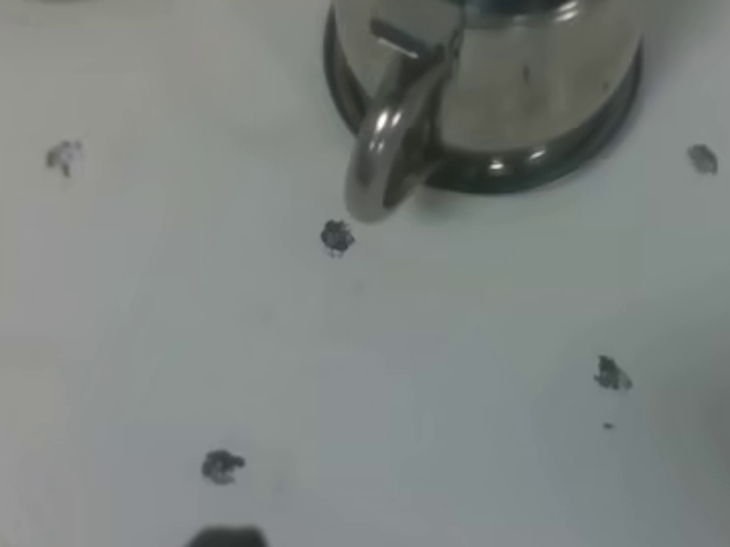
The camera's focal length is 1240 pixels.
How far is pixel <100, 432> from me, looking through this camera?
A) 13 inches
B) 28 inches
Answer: A)
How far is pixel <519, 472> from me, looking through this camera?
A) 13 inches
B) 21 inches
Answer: A)
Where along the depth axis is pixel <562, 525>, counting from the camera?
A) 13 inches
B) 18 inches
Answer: A)
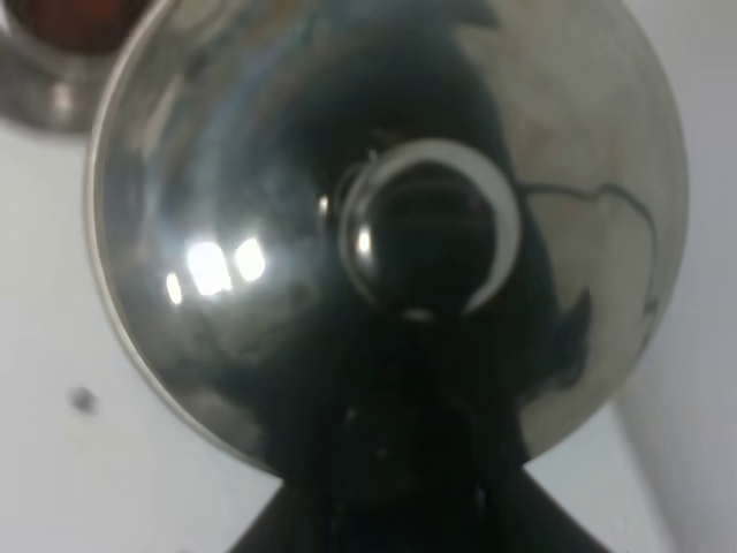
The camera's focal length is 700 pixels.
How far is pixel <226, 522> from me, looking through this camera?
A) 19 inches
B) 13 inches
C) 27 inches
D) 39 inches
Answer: B)
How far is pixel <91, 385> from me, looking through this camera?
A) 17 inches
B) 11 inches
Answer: B)
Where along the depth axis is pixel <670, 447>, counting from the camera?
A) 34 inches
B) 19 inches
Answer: B)
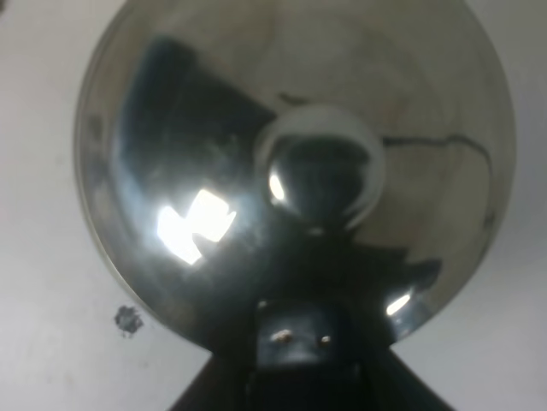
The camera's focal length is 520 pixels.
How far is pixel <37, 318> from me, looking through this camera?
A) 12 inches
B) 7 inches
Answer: B)
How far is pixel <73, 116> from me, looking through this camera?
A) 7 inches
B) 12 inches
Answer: A)
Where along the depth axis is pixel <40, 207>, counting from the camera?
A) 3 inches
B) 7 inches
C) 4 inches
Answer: B)
